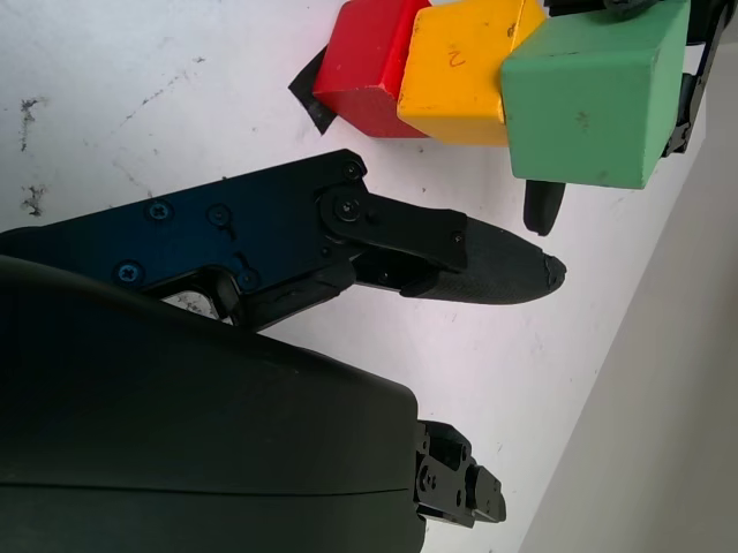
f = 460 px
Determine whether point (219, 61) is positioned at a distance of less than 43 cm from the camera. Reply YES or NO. YES
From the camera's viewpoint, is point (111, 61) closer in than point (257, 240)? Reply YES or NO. NO
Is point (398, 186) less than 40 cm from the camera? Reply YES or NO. YES
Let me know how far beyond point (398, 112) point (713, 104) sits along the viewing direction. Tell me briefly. About 64.6 cm.
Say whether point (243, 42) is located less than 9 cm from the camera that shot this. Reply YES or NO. NO
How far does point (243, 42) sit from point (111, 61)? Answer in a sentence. They're about 5.5 cm apart.
